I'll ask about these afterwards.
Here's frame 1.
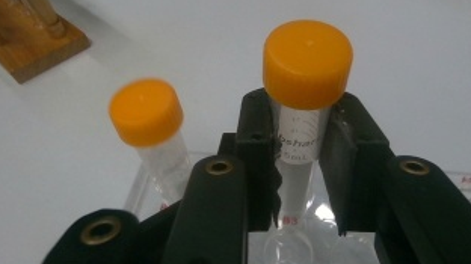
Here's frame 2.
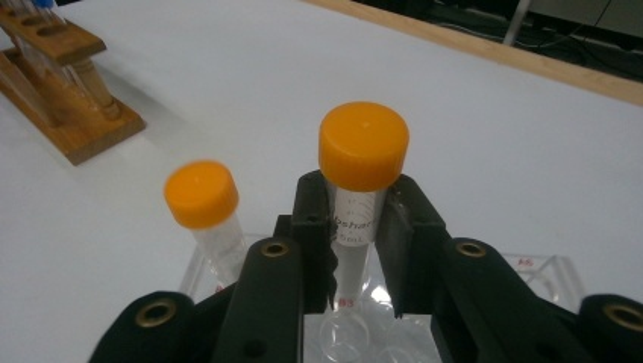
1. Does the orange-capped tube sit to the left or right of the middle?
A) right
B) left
B)
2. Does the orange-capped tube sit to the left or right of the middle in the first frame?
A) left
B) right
A)
